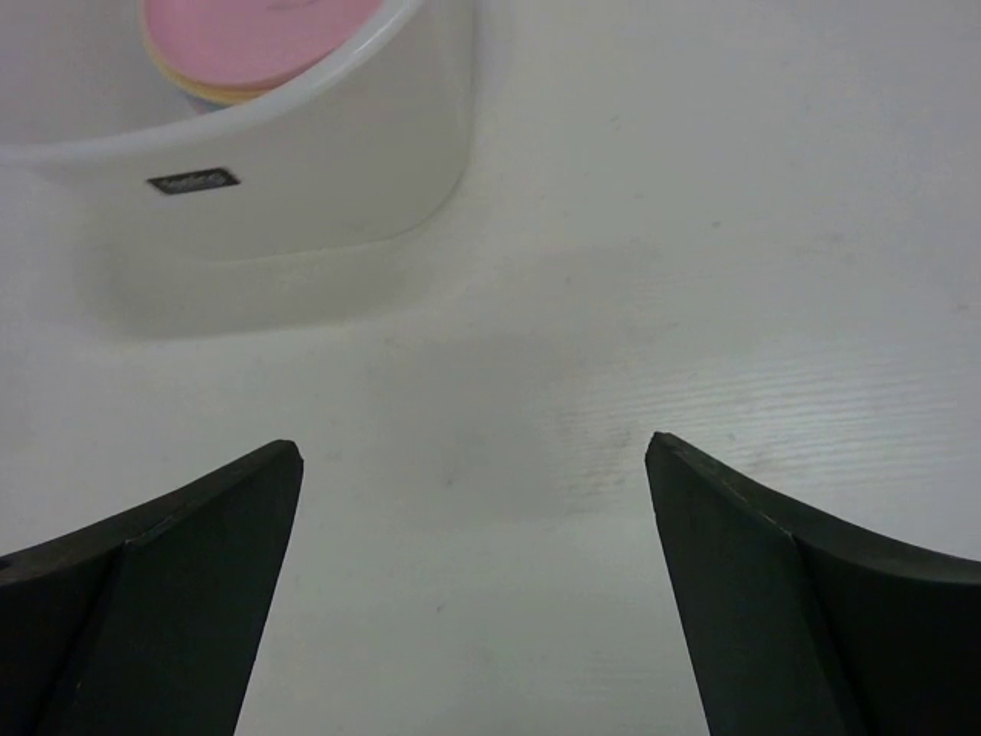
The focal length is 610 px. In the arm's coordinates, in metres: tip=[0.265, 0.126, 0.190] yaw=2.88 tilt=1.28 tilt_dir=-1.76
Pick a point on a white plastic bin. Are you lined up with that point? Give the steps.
White plastic bin: at (342, 157)
Where the gripper would land if it went straight down: (562, 538)
Offset right in the picture: about -0.084 m
Offset up in the picture: about 0.168 m
Picture right, in the arm's axes = (cos(yaw), sin(yaw)) = (cos(2.88), sin(2.88)) = (-0.966, 0.259)
Picture up, in the arm's axes = (-sin(yaw), cos(yaw)) = (-0.259, -0.966)
Move = offset right * picture right + offset up * picture up = -0.084 * (-0.966, 0.259) + 0.168 * (-0.259, -0.966) = (0.038, -0.184) m
New position = tip + move = (0.265, 0.126) + (0.038, -0.184) = (0.303, -0.058) m
Distance to move = sqrt(0.038^2 + (-0.184)^2) = 0.188 m
Lined up (within 0.02 m)? 0.188 >= 0.02, so no
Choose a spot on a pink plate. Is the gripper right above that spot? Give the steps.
Pink plate: at (239, 45)
Where the gripper would land if it went straight down: (562, 538)
Offset right in the picture: about -0.174 m
Offset up in the picture: about 0.292 m
Picture right, in the arm's axes = (cos(yaw), sin(yaw)) = (cos(2.88), sin(2.88)) = (-0.966, 0.259)
Picture up, in the arm's axes = (-sin(yaw), cos(yaw)) = (-0.259, -0.966)
Move = offset right * picture right + offset up * picture up = -0.174 * (-0.966, 0.259) + 0.292 * (-0.259, -0.966) = (0.092, -0.327) m
New position = tip + move = (0.265, 0.126) + (0.092, -0.327) = (0.357, -0.201) m
Distance to move = sqrt(0.092^2 + (-0.327)^2) = 0.340 m
Lined up (within 0.02 m)? 0.340 >= 0.02, so no
